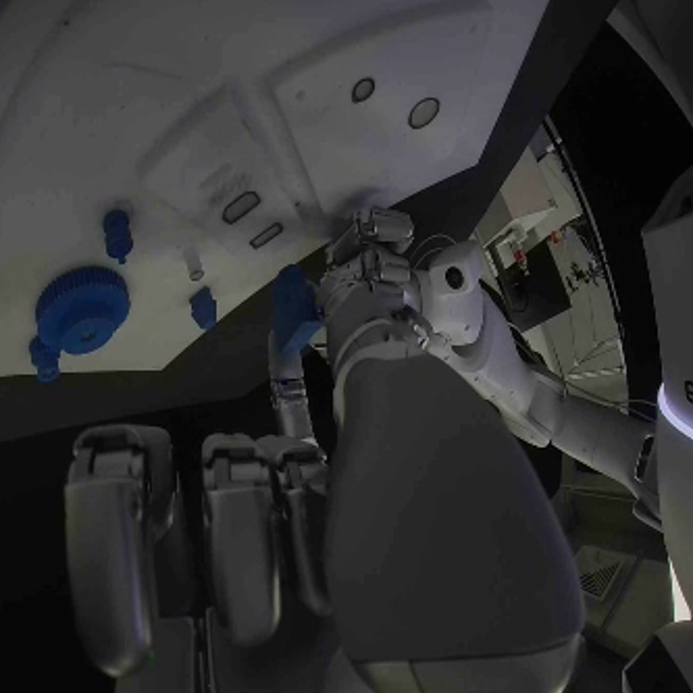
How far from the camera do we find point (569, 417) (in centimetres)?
36.3

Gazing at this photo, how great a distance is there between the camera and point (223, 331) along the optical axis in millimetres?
313

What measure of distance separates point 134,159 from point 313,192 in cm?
11.5

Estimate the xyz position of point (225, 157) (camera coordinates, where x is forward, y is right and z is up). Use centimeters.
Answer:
(12.0, -5.7, 7.5)

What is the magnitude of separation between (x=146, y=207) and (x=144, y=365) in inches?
7.43

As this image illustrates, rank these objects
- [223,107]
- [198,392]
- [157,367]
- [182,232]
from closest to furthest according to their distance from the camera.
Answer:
[223,107]
[182,232]
[157,367]
[198,392]

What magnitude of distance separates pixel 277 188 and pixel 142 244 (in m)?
0.084

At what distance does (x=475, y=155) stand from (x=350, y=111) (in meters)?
0.156

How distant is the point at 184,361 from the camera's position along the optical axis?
316mm

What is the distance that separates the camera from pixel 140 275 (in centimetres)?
15.4

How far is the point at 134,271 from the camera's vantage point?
0.147 metres

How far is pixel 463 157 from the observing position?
222mm

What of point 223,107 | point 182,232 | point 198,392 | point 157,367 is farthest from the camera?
point 198,392

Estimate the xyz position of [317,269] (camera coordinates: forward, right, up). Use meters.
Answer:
(0.301, -0.031, 0.067)

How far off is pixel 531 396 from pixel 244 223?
0.436 metres

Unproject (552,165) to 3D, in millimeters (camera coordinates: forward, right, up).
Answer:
(1456, 1342, 1025)

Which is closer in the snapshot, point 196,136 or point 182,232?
point 196,136

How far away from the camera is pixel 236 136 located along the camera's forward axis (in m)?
0.113

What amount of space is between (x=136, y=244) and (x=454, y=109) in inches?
8.11

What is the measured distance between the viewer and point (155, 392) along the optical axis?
0.340 m

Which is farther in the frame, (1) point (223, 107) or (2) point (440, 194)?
(2) point (440, 194)

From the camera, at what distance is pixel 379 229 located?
0.647 feet
